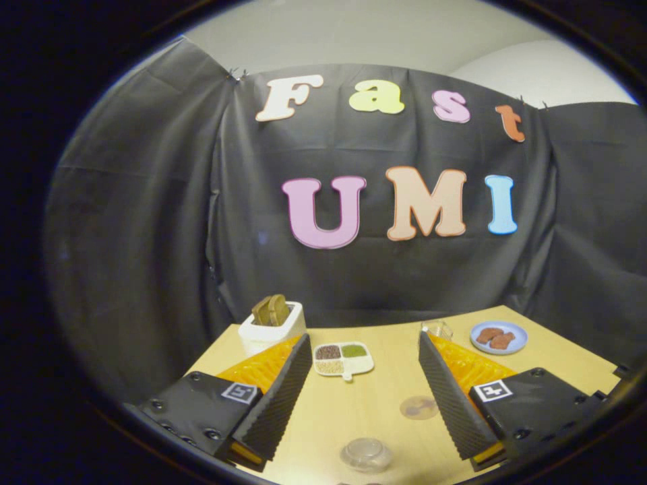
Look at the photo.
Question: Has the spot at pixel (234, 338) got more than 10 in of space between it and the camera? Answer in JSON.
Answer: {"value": true}

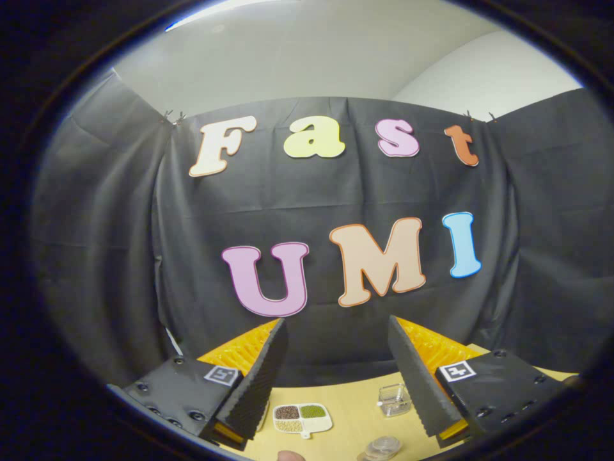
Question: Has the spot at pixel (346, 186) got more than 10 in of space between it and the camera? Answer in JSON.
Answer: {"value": true}

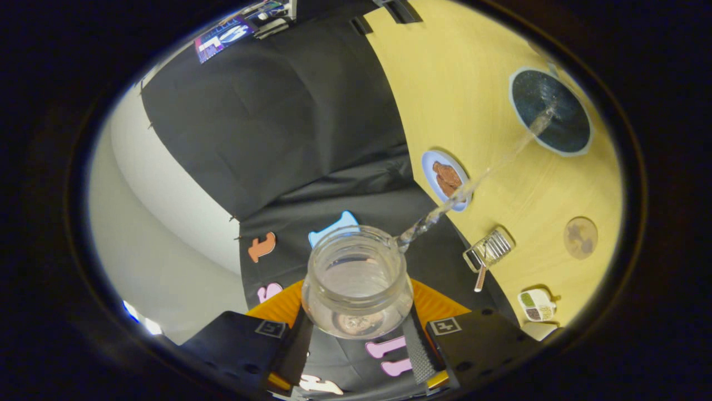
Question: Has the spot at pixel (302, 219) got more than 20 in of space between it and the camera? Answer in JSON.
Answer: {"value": true}

